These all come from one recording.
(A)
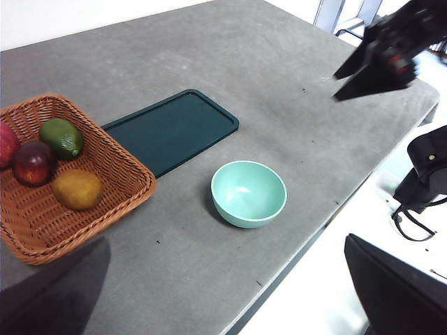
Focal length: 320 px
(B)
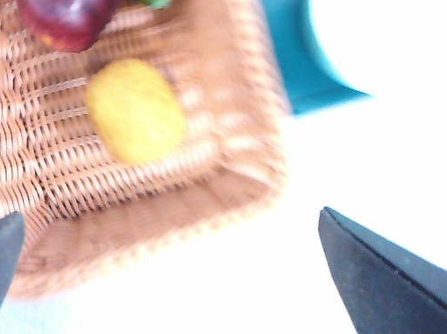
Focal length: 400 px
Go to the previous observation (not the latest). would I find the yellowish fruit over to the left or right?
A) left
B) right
A)
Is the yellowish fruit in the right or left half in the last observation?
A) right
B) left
B)
